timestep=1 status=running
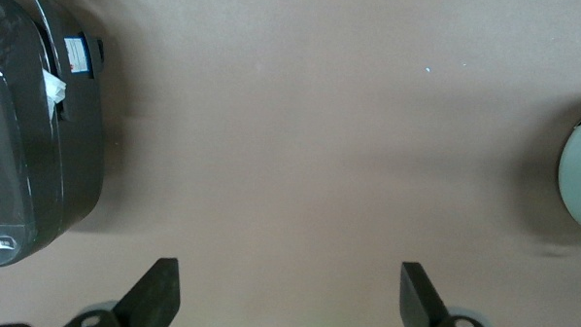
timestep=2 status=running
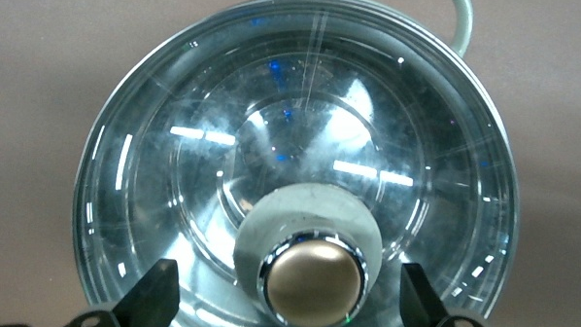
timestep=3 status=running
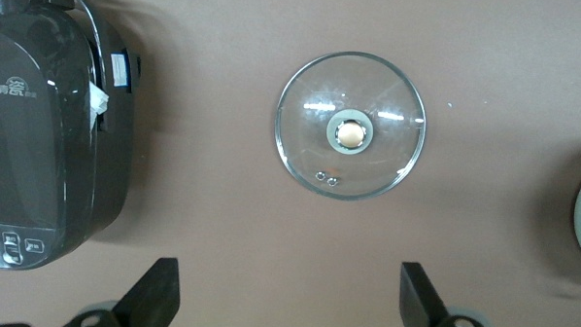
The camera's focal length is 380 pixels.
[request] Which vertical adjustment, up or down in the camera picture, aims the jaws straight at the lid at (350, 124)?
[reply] up
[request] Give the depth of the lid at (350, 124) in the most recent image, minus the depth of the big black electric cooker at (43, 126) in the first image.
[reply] 12.0 centimeters
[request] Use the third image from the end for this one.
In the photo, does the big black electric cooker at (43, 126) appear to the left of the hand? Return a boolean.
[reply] true
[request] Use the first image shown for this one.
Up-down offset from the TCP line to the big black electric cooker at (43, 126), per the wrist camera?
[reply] 5.4 centimeters up
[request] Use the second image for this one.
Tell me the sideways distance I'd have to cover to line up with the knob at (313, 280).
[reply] 1.0 centimeters right
